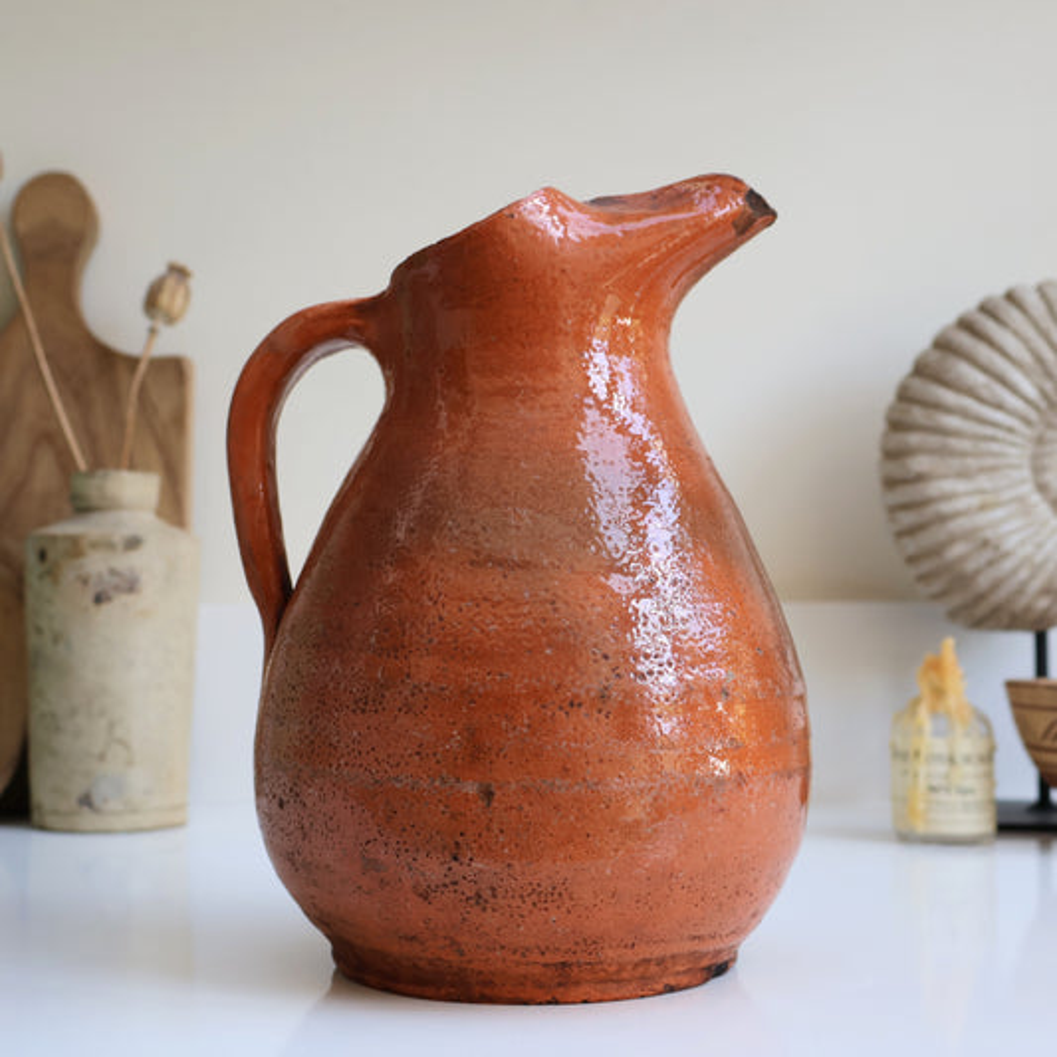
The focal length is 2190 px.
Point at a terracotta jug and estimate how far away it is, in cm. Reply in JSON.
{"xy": [526, 623], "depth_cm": 64.0}
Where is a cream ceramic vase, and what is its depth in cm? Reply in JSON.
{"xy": [110, 657], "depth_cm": 111.1}
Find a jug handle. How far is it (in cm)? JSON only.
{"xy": [260, 443], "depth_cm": 73.2}
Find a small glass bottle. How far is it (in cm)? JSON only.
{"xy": [942, 760], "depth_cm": 105.8}
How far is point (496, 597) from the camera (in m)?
0.64
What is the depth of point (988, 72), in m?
1.27
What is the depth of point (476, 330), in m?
0.68
